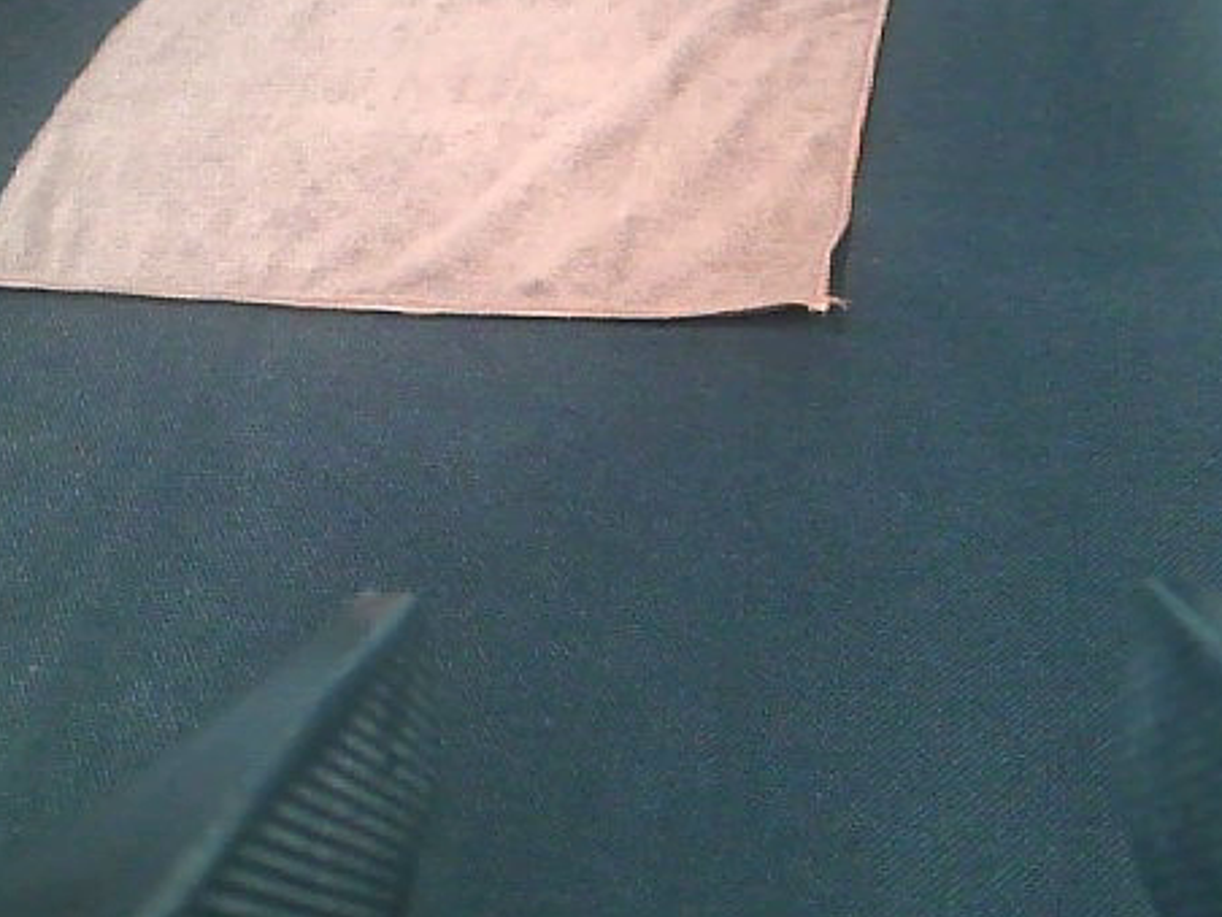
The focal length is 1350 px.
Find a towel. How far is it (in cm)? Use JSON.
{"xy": [469, 63], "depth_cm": 55.8}
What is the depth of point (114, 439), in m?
0.45
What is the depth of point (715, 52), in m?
0.55
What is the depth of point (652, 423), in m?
0.44
